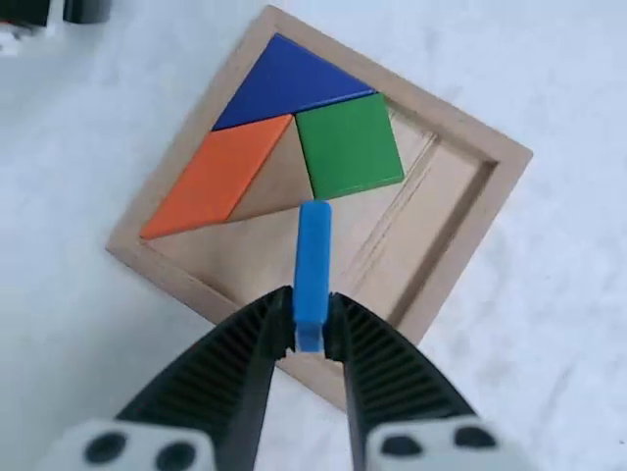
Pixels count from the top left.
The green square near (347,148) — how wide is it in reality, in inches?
~1.5 in
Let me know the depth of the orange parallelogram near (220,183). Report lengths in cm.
~18.2 cm
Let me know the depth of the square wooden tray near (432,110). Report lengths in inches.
~7.3 in
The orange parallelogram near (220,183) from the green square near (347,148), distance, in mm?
~54 mm
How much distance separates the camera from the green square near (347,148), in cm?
~18.0 cm
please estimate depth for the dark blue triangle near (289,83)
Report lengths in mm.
~184 mm
